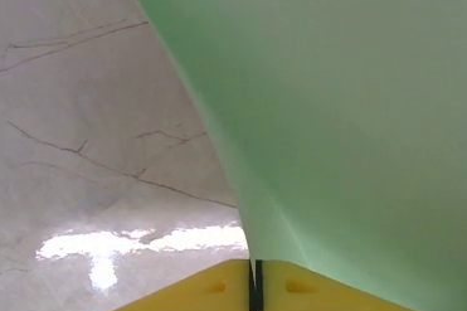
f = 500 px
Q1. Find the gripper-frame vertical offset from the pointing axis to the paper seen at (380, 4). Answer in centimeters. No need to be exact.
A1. Move the gripper 4 cm up.

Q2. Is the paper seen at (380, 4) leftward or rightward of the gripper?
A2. Looks like right.

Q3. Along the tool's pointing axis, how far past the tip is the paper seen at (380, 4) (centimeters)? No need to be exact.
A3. About 5 cm.

